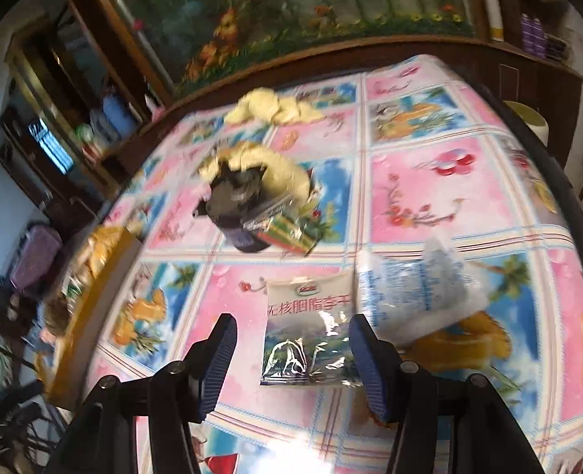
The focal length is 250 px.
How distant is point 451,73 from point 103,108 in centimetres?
196.4

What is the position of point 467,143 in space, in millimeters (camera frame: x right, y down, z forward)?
(185, -102, 203)

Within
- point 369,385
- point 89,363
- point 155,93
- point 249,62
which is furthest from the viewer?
point 155,93

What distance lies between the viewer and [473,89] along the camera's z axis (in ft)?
0.844

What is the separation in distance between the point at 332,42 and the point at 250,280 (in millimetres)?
1227

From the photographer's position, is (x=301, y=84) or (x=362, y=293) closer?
(x=362, y=293)

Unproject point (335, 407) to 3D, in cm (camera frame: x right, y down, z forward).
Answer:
(2.8, 10.7, 13.0)

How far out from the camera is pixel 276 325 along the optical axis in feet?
0.554

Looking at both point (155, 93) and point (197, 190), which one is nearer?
point (197, 190)

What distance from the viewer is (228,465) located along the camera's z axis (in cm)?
11.9

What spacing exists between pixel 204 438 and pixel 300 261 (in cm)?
16.9

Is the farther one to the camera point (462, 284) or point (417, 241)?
point (417, 241)

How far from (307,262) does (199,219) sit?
0.559 ft

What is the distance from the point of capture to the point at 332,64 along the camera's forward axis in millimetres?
977

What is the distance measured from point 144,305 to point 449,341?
0.986ft

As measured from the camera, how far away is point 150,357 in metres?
0.201

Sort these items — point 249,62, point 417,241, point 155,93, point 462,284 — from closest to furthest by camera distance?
point 462,284 < point 417,241 < point 249,62 < point 155,93

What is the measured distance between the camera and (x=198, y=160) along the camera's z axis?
17.33 inches

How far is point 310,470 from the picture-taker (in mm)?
105

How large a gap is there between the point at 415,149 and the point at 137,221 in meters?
0.446

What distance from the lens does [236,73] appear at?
111.3cm

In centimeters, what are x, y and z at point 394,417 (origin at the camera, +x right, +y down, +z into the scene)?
(3.1, 5.3, 5.6)

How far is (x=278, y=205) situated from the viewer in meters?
0.205
